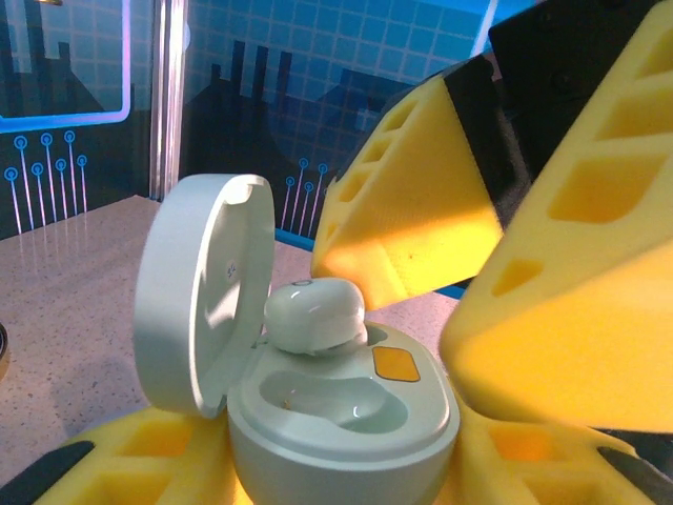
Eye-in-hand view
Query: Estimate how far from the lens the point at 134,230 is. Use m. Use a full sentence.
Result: The point at 134,230 sits 0.641 m from the camera.
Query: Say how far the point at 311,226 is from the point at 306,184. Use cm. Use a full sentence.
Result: distance from the point at 311,226 to the point at 306,184 is roughly 7.9 cm
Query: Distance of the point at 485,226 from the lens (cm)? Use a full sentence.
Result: From the viewpoint of this photo, the point at 485,226 is 11.7 cm away.
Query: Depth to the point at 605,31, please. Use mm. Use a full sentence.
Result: From where the picture was taken, the point at 605,31 is about 89 mm away.
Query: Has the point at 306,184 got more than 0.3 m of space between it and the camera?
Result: Yep
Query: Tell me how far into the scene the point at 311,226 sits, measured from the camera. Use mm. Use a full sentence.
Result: From the viewpoint of this photo, the point at 311,226 is 766 mm away.
